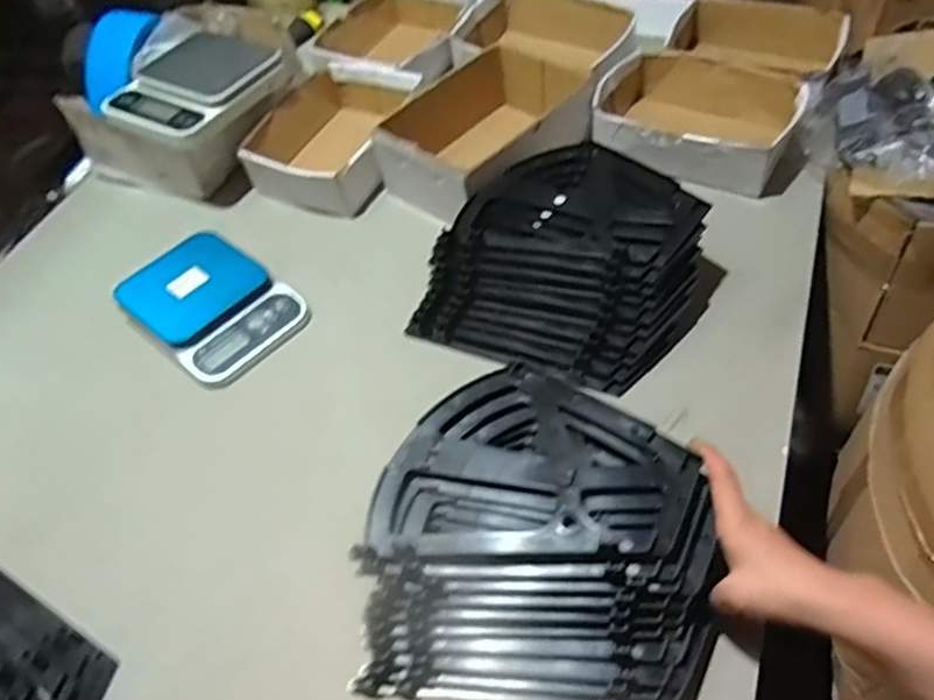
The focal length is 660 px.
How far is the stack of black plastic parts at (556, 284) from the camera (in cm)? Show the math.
Opposite edges: (441, 232), (701, 310)
Actual size ≈ 30.1 cm
Apparent size = √((701 − 441)² + (310 − 232)²) = 271 px
Distance from the camera = focal length × actual size ÷ apparent size = 660 × 30.1 ÷ 271 = 73.3 cm
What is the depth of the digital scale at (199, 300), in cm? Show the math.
Opposite edges: (155, 257), (265, 357)
Actual size ≈ 17.2 cm
Apparent size = √((265 − 155)² + (357 − 257)²) = 149 px
Distance from the camera = focal length × actual size ÷ apparent size = 660 × 17.2 ÷ 149 = 76.2 cm
